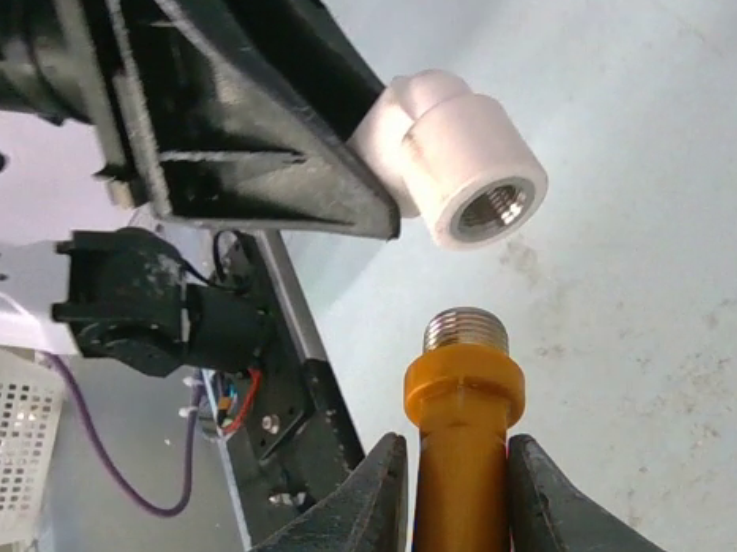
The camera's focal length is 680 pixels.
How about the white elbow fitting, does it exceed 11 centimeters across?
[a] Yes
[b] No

b

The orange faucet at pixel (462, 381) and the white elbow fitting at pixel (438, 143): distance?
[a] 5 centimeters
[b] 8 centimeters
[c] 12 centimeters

b

